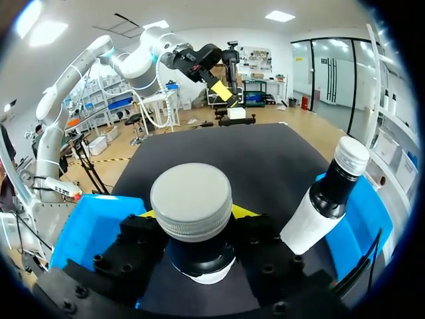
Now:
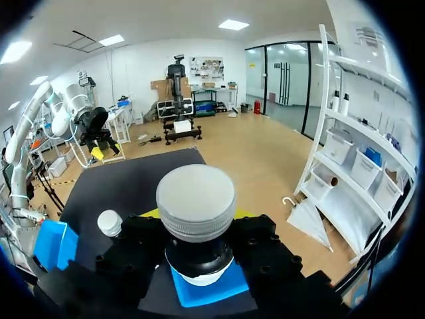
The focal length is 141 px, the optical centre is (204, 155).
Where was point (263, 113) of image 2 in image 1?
[310, 109]
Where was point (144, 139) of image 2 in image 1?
[194, 124]
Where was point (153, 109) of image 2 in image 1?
[201, 96]
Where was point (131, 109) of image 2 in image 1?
[178, 94]
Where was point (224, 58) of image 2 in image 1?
[272, 50]
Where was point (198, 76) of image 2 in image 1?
[246, 66]
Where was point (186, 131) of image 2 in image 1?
[240, 118]
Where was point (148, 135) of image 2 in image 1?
[198, 120]
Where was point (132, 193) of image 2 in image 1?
[235, 160]
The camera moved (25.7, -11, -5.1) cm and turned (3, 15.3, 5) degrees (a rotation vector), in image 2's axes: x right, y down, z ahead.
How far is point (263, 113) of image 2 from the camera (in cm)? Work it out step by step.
Same point in image 1: (310, 109)
Lens distortion: too large to triangulate
Depth ≈ 395.8 cm
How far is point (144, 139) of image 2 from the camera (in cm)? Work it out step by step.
Same point in image 1: (194, 124)
Lens distortion: too large to triangulate
Depth ≈ 270.0 cm
